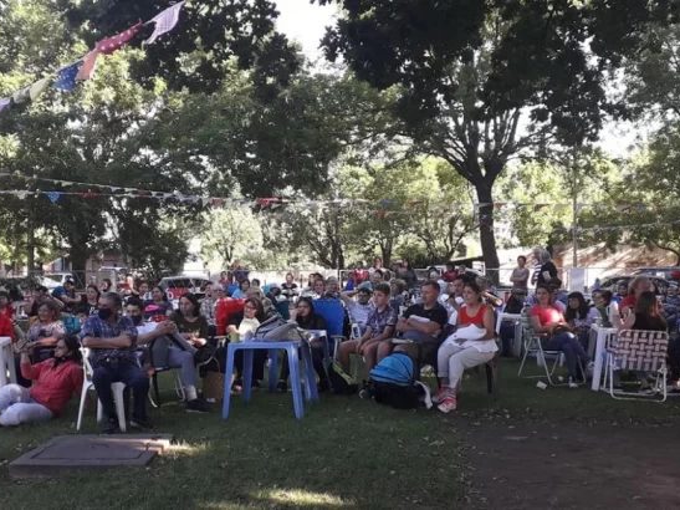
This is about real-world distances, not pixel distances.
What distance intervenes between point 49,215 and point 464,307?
736 inches

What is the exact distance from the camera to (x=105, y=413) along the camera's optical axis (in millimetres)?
5811

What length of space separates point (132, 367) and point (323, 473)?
217cm

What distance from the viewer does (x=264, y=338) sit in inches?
258

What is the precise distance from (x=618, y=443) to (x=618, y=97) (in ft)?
59.2

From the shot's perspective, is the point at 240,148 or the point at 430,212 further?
the point at 430,212

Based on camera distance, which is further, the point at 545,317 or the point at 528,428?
the point at 545,317

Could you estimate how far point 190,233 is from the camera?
4887cm

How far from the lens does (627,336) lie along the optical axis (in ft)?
22.5

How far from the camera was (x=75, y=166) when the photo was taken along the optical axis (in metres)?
21.4

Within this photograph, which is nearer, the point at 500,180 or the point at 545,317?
the point at 545,317

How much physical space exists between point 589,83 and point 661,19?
3.27ft

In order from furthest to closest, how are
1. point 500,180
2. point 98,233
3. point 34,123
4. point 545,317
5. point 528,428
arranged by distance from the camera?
point 500,180
point 98,233
point 34,123
point 545,317
point 528,428

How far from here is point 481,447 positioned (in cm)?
533

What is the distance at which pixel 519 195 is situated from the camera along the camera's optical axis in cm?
4029

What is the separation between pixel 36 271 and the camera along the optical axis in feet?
80.6

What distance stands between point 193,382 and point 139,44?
150 inches

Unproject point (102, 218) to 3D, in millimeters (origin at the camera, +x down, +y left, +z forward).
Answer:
(-1243, 8046, 24439)

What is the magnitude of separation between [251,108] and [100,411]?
15.7 metres

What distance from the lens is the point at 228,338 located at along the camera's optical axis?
7459 mm

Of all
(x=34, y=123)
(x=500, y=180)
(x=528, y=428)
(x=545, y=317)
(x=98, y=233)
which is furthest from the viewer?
(x=500, y=180)

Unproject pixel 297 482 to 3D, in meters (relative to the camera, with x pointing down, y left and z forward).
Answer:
(1.37, 0.26, 4.41)

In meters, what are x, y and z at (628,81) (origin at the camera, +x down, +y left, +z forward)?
(-5.15, -8.55, 22.21)
